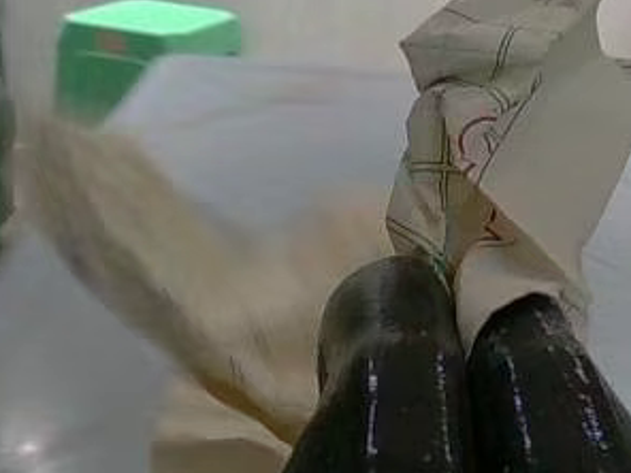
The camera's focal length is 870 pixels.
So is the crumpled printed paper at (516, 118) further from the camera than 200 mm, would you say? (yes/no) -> No
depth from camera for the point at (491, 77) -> 11.2 cm
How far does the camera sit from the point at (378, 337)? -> 7.5 cm
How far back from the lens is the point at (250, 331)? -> 11.6 cm
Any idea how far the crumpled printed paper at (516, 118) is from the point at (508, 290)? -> 2.9 cm
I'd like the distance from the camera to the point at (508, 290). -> 9.0 cm
